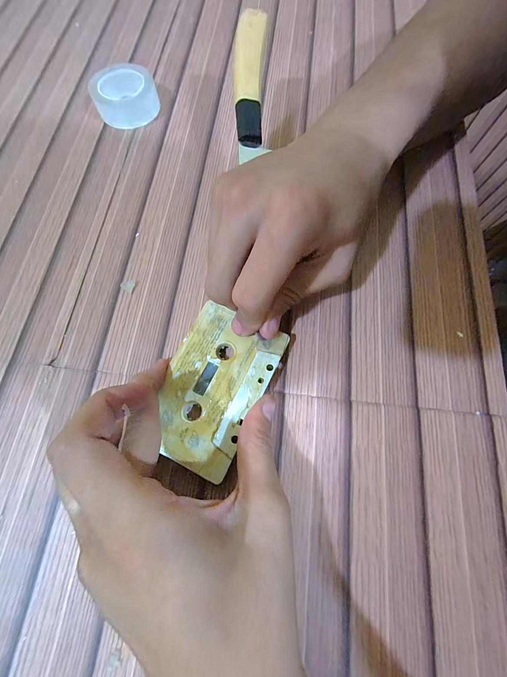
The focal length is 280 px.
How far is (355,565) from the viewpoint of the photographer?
152mm

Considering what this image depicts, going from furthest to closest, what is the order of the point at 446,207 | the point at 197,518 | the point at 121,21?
the point at 121,21 > the point at 446,207 > the point at 197,518

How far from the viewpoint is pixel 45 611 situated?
148mm

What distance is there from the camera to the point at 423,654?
0.14 metres

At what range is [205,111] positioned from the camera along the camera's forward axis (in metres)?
0.26

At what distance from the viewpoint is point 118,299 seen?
206 mm

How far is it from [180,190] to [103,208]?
0.217 ft

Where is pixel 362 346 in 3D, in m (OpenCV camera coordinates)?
(0.075, 0.005, 0.193)

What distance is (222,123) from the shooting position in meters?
0.26

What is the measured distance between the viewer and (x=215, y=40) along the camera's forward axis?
0.29m

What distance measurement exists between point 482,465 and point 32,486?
271mm

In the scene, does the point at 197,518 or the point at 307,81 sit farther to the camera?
the point at 307,81

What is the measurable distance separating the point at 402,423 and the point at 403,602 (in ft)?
0.30

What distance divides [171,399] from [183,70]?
0.33 meters

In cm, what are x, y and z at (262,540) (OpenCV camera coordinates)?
(0.4, 8.6, 11.9)

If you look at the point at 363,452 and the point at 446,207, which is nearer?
the point at 363,452

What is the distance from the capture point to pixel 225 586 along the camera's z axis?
0.339 ft

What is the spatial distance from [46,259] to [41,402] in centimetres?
11.0

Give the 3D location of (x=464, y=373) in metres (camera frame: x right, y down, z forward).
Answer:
(0.138, 0.023, 0.183)

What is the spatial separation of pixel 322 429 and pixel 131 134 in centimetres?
30.2

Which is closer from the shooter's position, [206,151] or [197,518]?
[197,518]

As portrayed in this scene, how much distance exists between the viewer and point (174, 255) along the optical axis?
21.4 centimetres

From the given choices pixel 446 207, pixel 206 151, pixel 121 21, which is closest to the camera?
pixel 446 207
